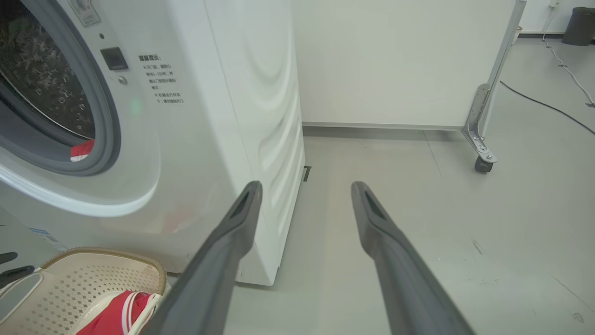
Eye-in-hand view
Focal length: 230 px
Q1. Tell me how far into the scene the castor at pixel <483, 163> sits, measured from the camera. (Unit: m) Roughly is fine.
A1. 0.69 m

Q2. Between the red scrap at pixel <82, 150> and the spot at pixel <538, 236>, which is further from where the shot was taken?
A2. The spot at pixel <538, 236>

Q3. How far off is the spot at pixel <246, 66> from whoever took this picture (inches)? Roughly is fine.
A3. 12 in

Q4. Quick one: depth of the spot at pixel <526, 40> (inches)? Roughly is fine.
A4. 76 in

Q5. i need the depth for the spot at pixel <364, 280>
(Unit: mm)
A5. 497 mm

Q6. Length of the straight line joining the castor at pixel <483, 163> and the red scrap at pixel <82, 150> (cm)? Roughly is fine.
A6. 98 cm

